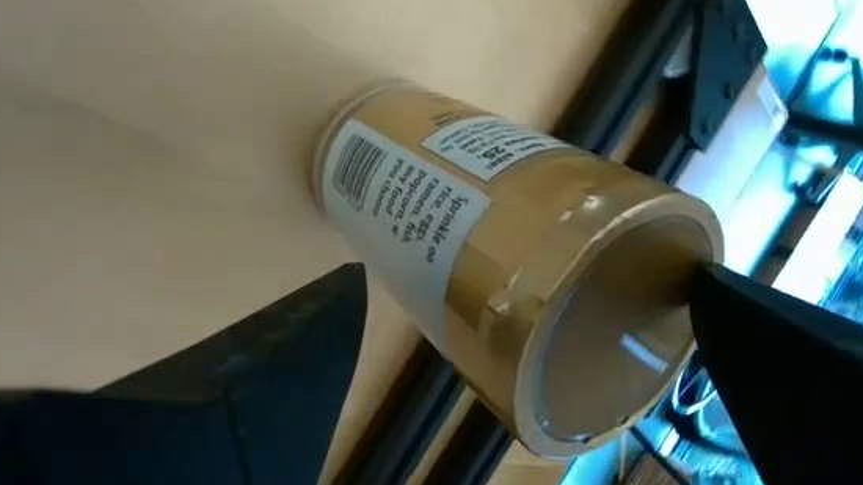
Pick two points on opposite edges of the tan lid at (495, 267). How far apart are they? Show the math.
Actual span ≈ 5.4 cm
Edges: (455, 368), (549, 137)
Span in the image = sqrt((549 - 455)^2 + (368 - 137)^2) = 249 px
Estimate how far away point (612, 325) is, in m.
0.097
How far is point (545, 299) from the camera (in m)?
0.087
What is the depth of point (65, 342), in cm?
14.2
